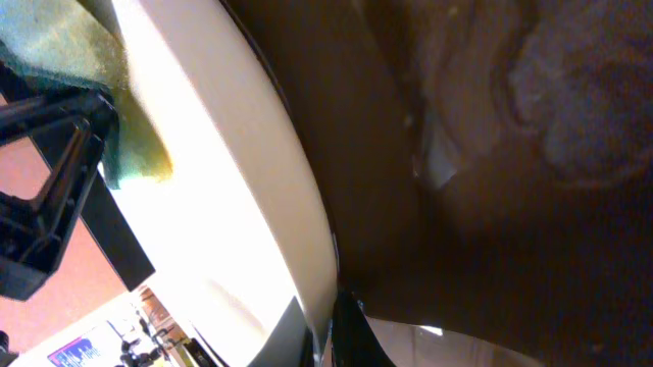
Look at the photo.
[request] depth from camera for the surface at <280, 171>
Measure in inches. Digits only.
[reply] 3.0
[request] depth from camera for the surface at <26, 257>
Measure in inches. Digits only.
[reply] 5.1
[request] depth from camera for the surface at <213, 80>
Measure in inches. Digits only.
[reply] 2.8
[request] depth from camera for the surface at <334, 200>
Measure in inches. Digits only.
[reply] 3.7
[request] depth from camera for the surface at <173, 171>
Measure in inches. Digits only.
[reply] 6.3
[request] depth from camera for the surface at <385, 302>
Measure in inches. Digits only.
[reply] 3.9
